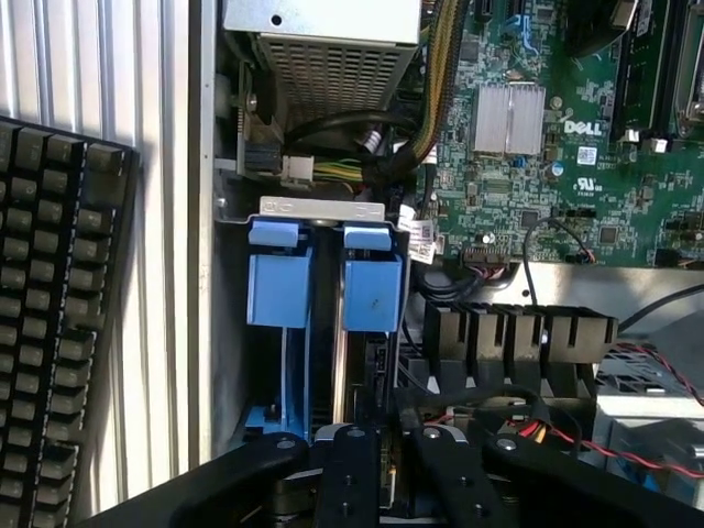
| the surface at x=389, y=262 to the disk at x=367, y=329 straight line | 3 centimeters |
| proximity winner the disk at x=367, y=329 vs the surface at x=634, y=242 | the disk at x=367, y=329 |
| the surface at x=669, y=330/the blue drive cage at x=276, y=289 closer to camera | the blue drive cage at x=276, y=289 |
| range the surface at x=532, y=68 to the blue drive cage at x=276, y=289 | 24 centimeters |
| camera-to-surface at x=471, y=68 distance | 28 centimeters |
